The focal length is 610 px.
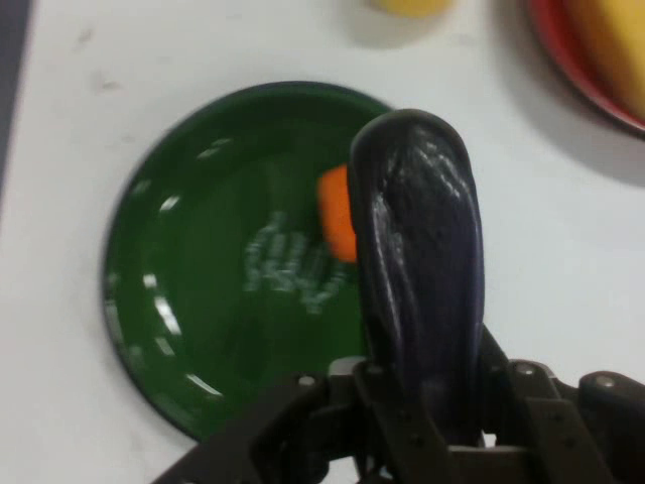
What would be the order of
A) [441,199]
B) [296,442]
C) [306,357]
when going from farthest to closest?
1. [306,357]
2. [441,199]
3. [296,442]

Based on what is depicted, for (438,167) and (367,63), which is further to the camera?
(367,63)

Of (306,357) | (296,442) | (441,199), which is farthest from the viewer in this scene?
(306,357)

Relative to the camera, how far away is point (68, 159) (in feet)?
1.353

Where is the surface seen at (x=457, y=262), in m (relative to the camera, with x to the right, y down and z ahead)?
(0.034, 0.005, 0.155)

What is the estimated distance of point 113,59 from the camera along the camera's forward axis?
41.8cm

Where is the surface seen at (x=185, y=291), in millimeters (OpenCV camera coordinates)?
(-86, 32, 380)

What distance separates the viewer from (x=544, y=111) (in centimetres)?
38.6

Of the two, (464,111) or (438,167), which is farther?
(464,111)

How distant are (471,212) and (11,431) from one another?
1.178 ft

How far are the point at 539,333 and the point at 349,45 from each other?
21.9 cm

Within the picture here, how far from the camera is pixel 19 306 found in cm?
40.3

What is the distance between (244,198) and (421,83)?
136 mm

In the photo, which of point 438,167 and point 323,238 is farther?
point 323,238

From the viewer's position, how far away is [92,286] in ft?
1.313

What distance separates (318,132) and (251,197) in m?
0.060

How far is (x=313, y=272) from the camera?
1.243 feet

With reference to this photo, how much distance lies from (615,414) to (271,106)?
0.299m

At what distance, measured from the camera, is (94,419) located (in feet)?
1.276

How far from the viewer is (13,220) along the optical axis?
411 millimetres

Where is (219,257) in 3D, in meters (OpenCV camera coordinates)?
(-0.066, 0.010, 0.385)

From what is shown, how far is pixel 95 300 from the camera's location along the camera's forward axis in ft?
1.308

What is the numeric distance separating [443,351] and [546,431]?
4.9 centimetres
